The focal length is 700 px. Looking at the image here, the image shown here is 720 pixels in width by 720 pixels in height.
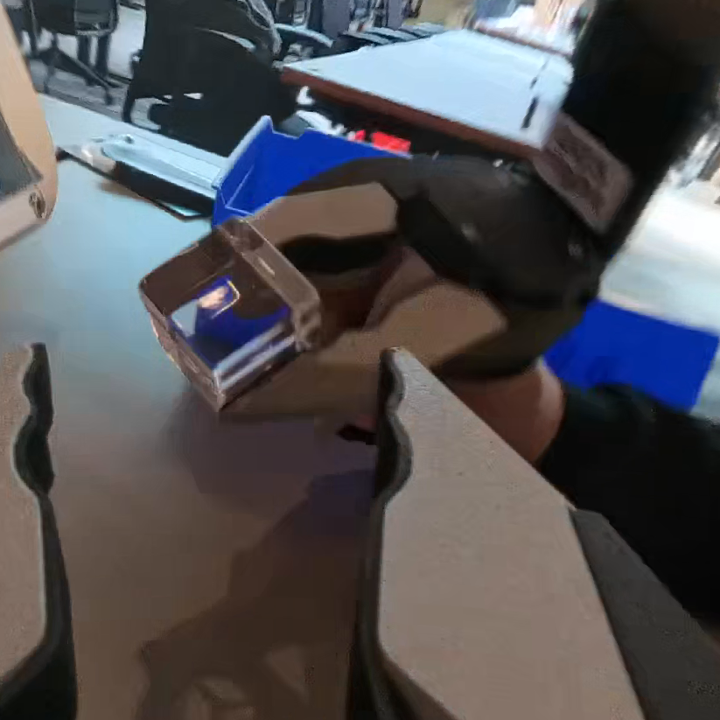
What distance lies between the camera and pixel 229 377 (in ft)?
0.608

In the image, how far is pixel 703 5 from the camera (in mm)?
224

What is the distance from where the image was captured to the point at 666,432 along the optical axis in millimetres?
371

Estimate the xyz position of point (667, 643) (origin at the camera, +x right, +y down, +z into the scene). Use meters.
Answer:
(0.031, 0.030, 0.080)

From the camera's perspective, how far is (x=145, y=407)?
359 millimetres

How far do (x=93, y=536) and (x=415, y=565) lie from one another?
226 mm

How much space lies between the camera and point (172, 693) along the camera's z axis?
226 mm

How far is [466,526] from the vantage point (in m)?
0.091

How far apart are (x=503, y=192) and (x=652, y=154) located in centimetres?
5.4

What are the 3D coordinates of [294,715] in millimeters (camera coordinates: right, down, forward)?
(-24, 125, 238)

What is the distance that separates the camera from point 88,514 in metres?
0.281

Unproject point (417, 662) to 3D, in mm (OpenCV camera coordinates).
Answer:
(5, 31, 72)

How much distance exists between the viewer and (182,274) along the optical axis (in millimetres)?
195

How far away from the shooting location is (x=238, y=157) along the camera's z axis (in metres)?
0.443
